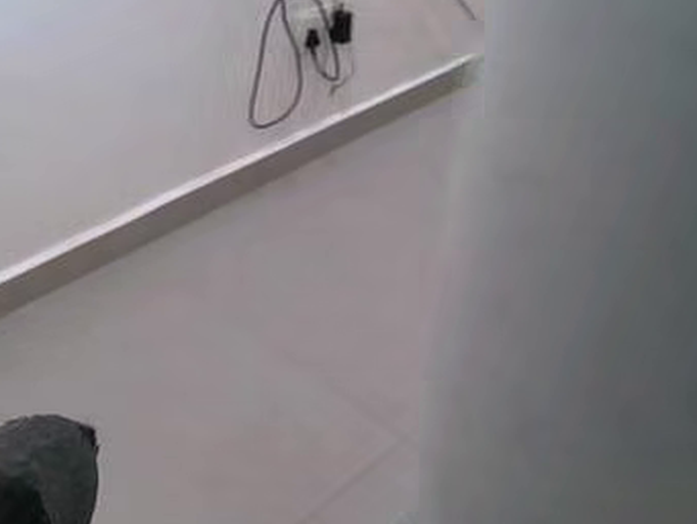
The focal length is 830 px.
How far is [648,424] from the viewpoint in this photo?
0.223 ft

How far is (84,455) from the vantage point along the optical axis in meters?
0.094

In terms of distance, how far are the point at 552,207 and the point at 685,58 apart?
1.5 cm

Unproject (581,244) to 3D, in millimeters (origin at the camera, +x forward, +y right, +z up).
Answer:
(70, 19, 1)

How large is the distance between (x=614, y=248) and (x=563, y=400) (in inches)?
0.56

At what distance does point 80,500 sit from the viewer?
0.089 meters

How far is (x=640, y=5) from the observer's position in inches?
2.60

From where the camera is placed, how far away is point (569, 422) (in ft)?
0.237

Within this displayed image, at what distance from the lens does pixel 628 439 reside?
0.227 feet

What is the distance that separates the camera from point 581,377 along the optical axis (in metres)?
0.071

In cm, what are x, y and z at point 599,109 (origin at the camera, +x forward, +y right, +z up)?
(6.8, 2.0, 1.2)

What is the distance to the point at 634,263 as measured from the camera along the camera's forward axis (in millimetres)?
66

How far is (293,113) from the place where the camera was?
1.542 meters

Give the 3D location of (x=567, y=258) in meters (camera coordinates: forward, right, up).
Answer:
(0.071, 0.018, 0.000)
